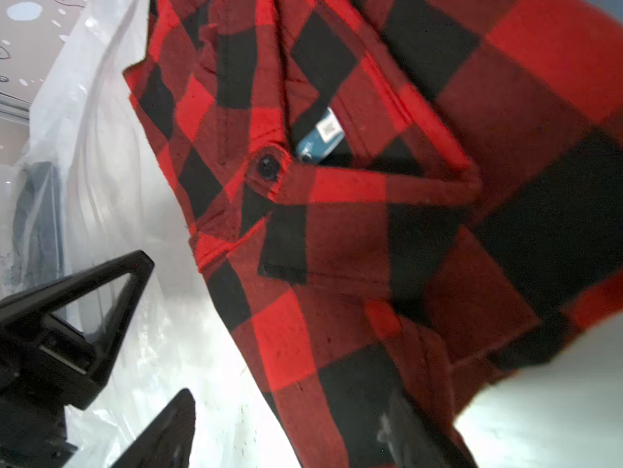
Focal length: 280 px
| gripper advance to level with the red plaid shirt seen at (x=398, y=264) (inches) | 1.0 |
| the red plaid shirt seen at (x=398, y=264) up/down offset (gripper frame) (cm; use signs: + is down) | -3.7 |
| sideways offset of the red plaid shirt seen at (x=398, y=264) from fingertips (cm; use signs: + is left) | -4.0 |
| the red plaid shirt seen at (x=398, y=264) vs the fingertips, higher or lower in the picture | higher |
